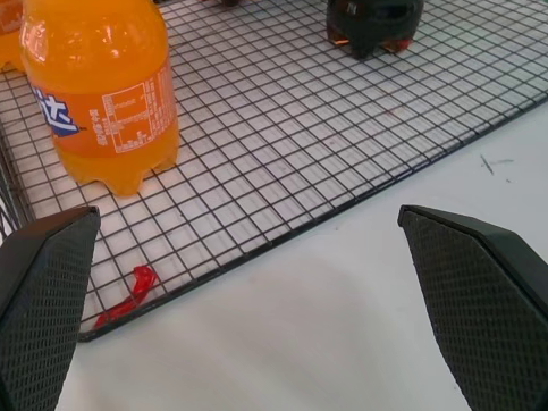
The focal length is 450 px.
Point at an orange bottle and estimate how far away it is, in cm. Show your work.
Location: (91, 73)
Endpoints: (20, 56), (167, 31)
Size in pixels = √((167 - 20)² + (56 - 31)²) = 149 px
Real size ≈ 6.2 cm
Distance = focal length · real size / size in pixels = 450 · 6.2 / 149 = 18.7 cm
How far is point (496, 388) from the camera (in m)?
0.070
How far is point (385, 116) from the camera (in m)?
0.258
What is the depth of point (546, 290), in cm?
6.5
